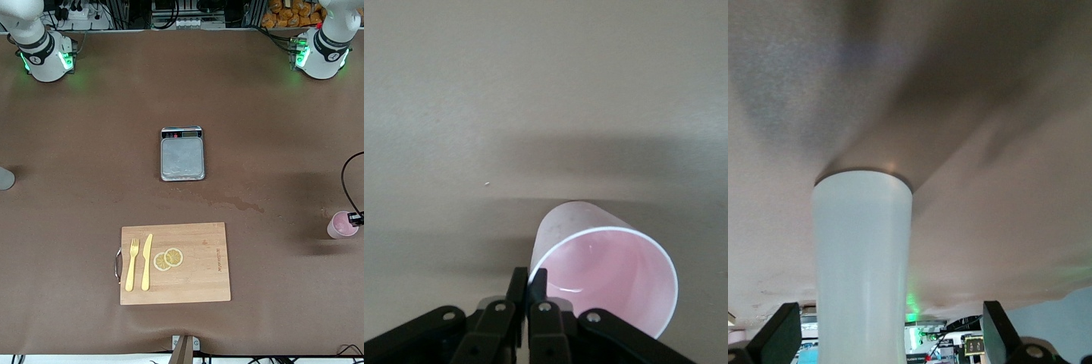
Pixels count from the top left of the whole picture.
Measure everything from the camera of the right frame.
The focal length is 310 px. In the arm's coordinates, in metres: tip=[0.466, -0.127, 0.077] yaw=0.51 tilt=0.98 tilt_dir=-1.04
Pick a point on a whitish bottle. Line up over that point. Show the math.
Whitish bottle: pixel (864, 288)
Spot straight below the gripper: (889, 171)
Offset right in the image ≈ -0.017 m
Offset up in the image ≈ -0.016 m
Image right, in the arm's axes = (cos(yaw), sin(yaw)) = (cos(0.51), sin(0.51)) = (0.873, 0.488)
Image up, in the arm's axes = (-sin(yaw), cos(yaw)) = (-0.488, 0.873)
Move = offset right · image right + offset up · image up = -0.017 · (0.873, 0.488) + (-0.016) · (-0.488, 0.873) = (-0.007, -0.022) m
Goal = tip + move = (0.466, -0.127) + (-0.007, -0.022) = (0.459, -0.149) m
Distance to move = √((-0.007)² + (-0.022)²) = 0.023 m
Already lined up (within 0.02 m)? 0.023 ≥ 0.02, so no
